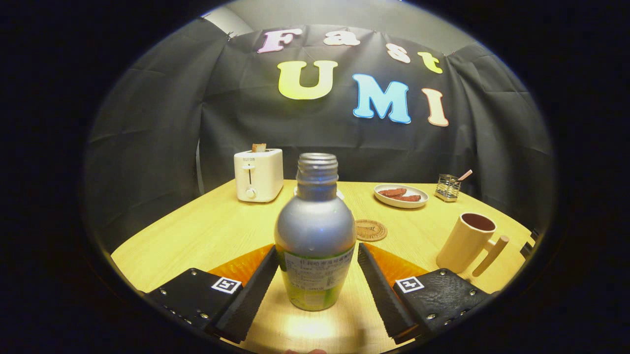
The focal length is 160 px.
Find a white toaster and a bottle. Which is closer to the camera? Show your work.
White toaster: at (259, 173), depth ≈ 40.6 cm
Bottle: at (316, 232), depth ≈ 9.3 cm
Comparison: 9.3 < 40.6
Closer to the camera: bottle
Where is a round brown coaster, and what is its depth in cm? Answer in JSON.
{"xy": [370, 229], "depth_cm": 32.0}
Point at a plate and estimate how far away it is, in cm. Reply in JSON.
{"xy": [392, 202], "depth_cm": 42.9}
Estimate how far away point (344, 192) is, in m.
0.556
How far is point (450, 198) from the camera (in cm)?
45.6
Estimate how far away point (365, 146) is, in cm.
73.3
